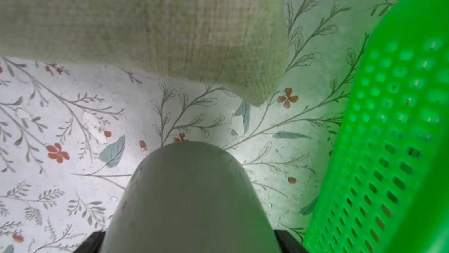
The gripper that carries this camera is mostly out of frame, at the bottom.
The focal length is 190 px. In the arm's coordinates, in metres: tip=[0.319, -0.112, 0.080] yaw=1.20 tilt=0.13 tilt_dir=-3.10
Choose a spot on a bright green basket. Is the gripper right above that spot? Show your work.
Bright green basket: at (401, 197)
Going straight down, the gripper lands at: (201, 164)
Error right in the picture ~ 0.086 m
Error up in the picture ~ 0.028 m, ignoring height (the point only appears below the landing spot because of the viewpoint)
Picture right, in the arm's axes = (cos(yaw), sin(yaw)) = (cos(1.20), sin(1.20)) = (0.362, 0.932)
Picture up, in the arm's axes = (-sin(yaw), cos(yaw)) = (-0.932, 0.362)
Move = error right * picture right + error up * picture up = 0.086 * (0.362, 0.932) + 0.028 * (-0.932, 0.362) = (0.005, 0.090) m
Goal = tip + move = (0.319, -0.112) + (0.005, 0.090) = (0.324, -0.022) m
Distance to move = sqrt(0.005**2 + 0.090**2) = 0.090 m
Lined up (within 0.02 m)? 0.090 >= 0.02, so no
